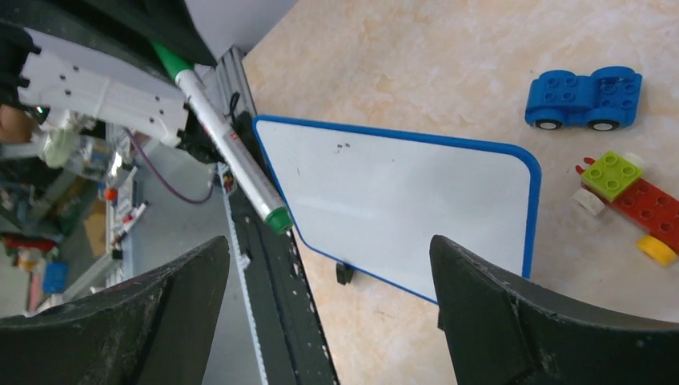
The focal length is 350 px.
As seen from the camera, a string stretched from the blue toy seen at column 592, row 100 to the gripper would run in which direction, left or right?
Options: left | right
Answer: left
To centre the blue toy in view, should the wrist camera pan right or left?
Options: right | left
Answer: right
